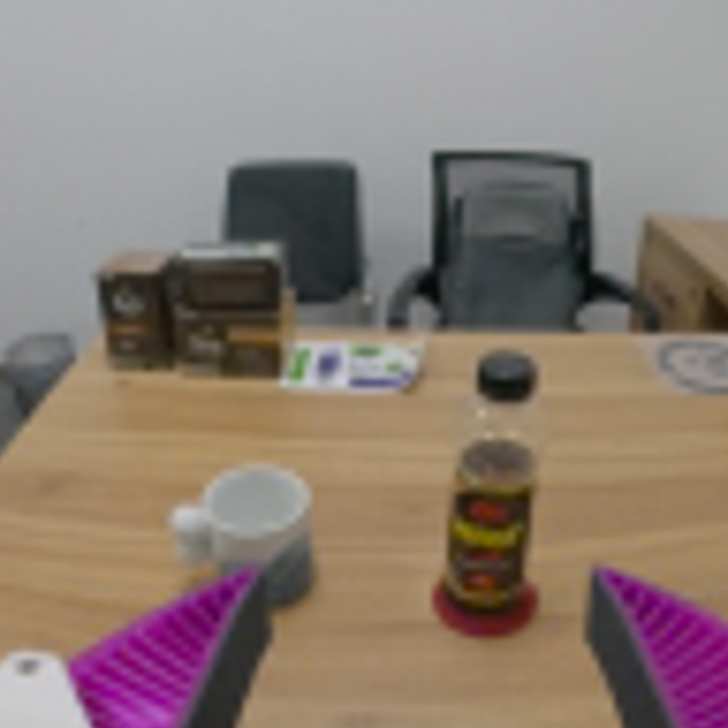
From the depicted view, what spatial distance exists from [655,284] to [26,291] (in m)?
2.087

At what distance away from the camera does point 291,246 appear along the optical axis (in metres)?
1.787

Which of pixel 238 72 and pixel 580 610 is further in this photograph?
pixel 238 72

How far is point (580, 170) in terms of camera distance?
1623mm

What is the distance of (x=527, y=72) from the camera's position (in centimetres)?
180.4

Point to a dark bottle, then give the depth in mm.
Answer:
(496, 527), 468 mm

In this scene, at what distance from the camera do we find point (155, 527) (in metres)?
0.633

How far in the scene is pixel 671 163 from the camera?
6.244ft

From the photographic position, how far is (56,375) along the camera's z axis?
2.003 m

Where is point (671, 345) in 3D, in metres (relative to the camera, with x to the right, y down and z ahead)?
(0.480, -0.027, 0.964)

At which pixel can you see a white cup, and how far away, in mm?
[246,511], 579 mm

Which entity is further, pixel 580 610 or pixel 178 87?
pixel 178 87

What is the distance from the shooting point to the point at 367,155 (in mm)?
1949

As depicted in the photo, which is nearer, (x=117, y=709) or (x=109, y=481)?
(x=117, y=709)

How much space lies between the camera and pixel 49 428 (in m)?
0.782

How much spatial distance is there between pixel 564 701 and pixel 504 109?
1772mm

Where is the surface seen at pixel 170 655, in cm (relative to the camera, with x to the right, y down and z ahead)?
(-3.7, 5.4, 11.1)

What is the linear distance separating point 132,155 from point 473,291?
120.3cm

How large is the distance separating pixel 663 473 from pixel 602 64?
1.552 metres
